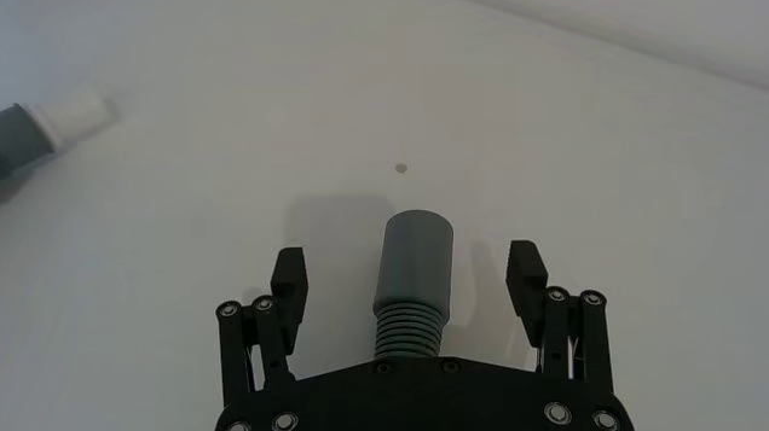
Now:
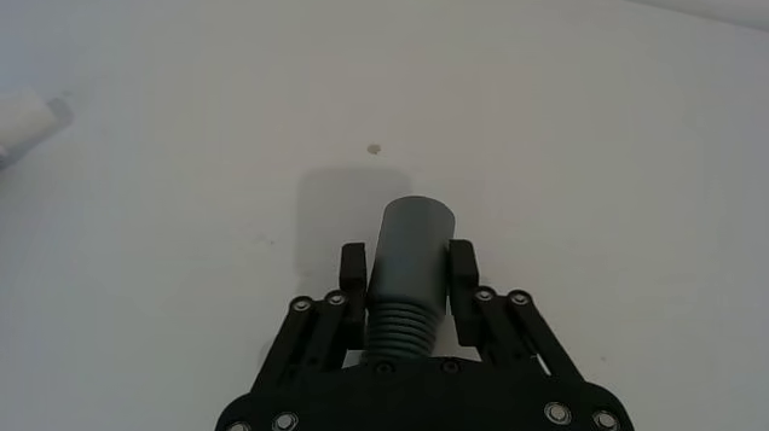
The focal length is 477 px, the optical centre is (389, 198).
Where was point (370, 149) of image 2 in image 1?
[397, 168]
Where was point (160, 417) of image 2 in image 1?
[215, 390]
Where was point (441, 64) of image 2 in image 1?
[465, 102]
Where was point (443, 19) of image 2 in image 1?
[466, 64]
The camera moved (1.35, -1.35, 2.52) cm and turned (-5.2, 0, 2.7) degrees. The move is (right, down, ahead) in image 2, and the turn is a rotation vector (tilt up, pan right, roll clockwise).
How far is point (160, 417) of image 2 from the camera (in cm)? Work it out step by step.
In image 1: (215, 390)
Lens distortion: small
With the camera's turn undone = (215, 390) rotated by (5.2, 0, -2.7) degrees = (229, 349)
Disparity in x = 229 - 160 = 69 px
Pixels from centre = 229 - 389 = -160 px
Depth = (focal length · move right - pixels from centre · move ahead) / disparity = (477 · 1.35 - (-160) · 2.52) / 69 = (643.95 - (-403.2)) / 69 = 1047.15 / 69 = 15.2 cm
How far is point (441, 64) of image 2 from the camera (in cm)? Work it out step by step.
In image 1: (465, 102)
Lens distortion: small
With the camera's turn undone = (465, 102) rotated by (5.2, 0, -2.7) degrees = (461, 52)
Disparity in x = 461 - 441 = 20 px
Pixels from centre = 461 - 389 = 72 px
Depth = (focal length · move right - pixels from centre · move ahead) / disparity = (477 · 1.35 - 72 · 2.52) / 20 = (643.95 - 181.44) / 20 = 462.51 / 20 = 23.1 cm
